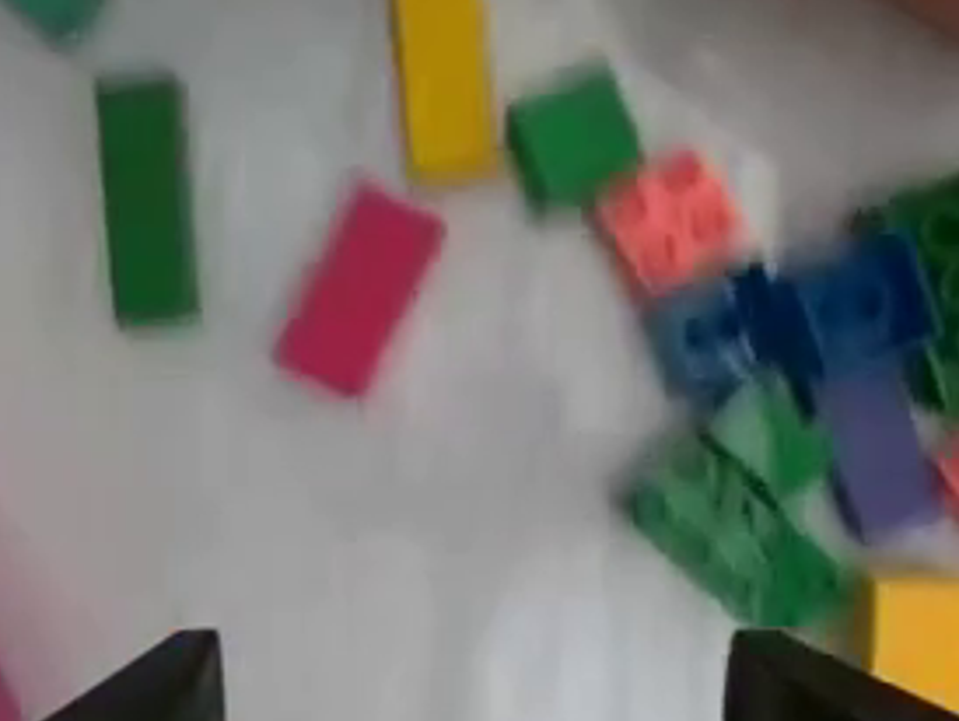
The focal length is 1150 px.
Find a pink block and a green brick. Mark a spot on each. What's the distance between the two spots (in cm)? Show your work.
Pink block: pixel (362, 288), depth ≈ 33.4 cm
Green brick: pixel (141, 99), depth ≈ 33.8 cm
Gap across the image ≈ 8.7 cm
Depth gap = 33.8 - 33.4 = 0.4 cm
Distance = sqrt(gap across the image^2 + depth gap^2) = sqrt(8.7^2 + 0.4^2) = 8.7 cm
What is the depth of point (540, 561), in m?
0.348
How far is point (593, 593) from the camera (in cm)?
34.6
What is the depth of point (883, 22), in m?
0.327
